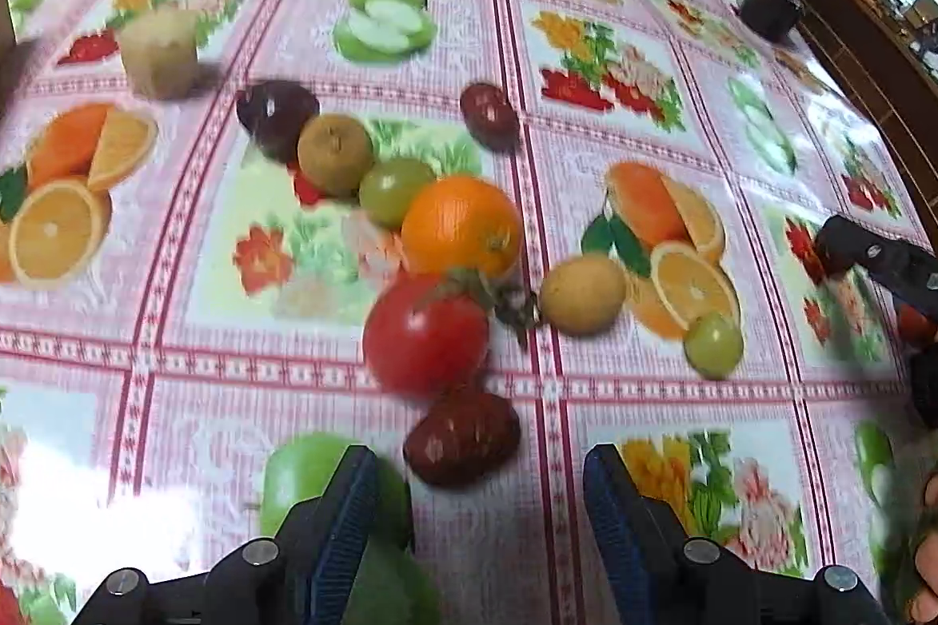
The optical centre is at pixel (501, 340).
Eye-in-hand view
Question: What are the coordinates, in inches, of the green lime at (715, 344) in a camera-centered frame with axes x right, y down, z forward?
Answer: (3.3, 0.2, 6.3)

